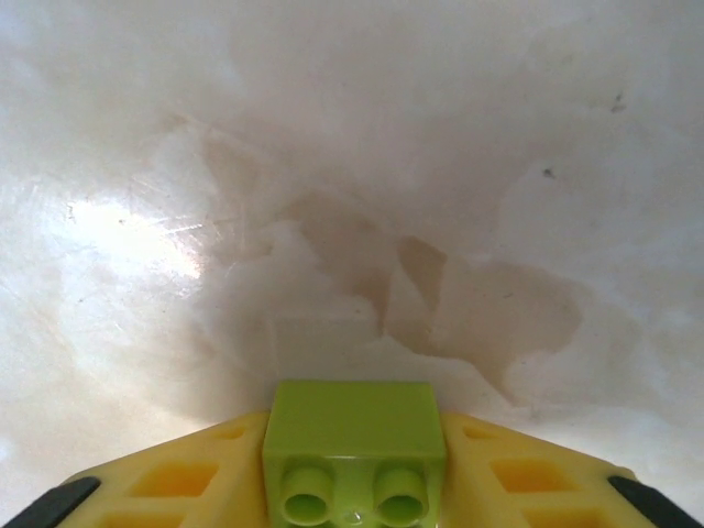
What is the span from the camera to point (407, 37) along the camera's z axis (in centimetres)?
6.3

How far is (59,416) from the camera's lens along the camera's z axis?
0.095 m

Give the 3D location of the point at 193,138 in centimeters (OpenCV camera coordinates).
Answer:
(-2.6, -2.1, 6.9)

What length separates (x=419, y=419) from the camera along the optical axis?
0.081m

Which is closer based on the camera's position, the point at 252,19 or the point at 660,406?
the point at 252,19

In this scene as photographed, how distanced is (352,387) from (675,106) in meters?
0.074

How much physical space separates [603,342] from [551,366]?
1.1 cm

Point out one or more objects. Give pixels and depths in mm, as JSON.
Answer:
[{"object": "lime green lego", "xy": [354, 450], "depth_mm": 75}]

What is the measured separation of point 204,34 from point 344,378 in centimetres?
6.6

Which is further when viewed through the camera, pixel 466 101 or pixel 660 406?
pixel 660 406

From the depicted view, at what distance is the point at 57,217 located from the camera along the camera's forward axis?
75mm

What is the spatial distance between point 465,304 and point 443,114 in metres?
0.035

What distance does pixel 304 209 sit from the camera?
7.4cm

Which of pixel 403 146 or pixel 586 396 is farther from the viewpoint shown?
pixel 586 396

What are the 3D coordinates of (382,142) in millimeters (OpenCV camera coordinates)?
(5, -20, 69)

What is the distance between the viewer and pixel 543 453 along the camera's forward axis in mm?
71

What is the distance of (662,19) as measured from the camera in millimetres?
61

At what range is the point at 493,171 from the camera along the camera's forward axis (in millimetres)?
71
